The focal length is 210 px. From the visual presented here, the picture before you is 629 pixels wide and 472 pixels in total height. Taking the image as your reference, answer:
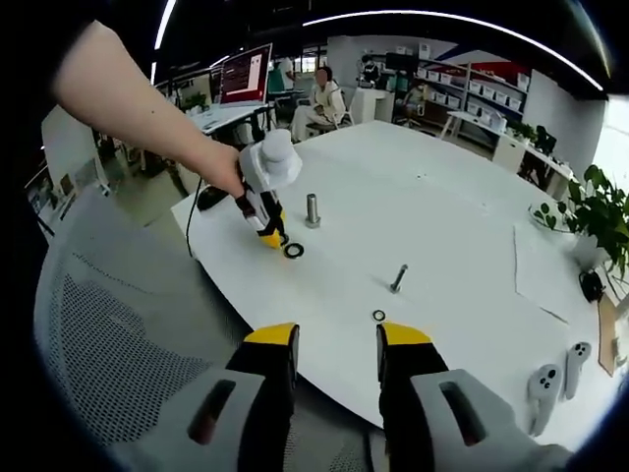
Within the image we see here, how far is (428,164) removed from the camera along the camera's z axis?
65.8cm

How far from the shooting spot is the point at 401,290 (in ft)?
1.004

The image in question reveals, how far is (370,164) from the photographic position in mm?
628

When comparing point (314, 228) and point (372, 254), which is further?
point (314, 228)

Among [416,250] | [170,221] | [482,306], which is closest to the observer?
[482,306]

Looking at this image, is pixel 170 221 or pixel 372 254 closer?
pixel 372 254

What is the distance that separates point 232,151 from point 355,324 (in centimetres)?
30.4

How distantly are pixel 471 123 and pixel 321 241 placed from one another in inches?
221.10

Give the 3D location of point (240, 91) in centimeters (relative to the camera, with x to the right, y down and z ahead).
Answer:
(-35.9, -58.1, 64.0)

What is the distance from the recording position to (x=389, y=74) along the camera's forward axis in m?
3.559

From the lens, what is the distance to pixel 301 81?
3.522 metres

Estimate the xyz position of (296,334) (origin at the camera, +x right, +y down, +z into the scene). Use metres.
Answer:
(-0.017, 0.051, 0.097)

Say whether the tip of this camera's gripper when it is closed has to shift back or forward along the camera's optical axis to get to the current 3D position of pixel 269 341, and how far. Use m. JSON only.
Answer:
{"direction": "back", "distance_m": 0.043}

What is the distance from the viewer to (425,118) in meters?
4.450

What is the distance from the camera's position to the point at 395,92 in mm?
3438

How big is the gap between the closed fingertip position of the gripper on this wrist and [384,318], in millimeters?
174

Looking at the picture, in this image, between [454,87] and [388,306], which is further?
[454,87]

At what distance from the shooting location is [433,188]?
53.4 cm

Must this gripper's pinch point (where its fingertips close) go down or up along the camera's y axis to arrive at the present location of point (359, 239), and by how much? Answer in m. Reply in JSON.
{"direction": "up", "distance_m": 0.047}

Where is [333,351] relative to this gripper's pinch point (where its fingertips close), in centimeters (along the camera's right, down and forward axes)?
(-0.5, 9.7, 11.3)

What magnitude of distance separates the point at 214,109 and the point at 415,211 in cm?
100.2

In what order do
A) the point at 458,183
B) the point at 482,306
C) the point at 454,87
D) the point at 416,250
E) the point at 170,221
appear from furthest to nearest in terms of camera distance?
the point at 454,87, the point at 458,183, the point at 170,221, the point at 416,250, the point at 482,306

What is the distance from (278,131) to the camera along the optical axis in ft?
0.777

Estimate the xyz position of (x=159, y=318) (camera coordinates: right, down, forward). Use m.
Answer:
(-0.301, 0.149, 0.255)

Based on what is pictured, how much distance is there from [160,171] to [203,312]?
3.928 meters

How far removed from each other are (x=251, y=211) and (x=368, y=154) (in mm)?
538

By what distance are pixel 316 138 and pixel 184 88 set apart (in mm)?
4350
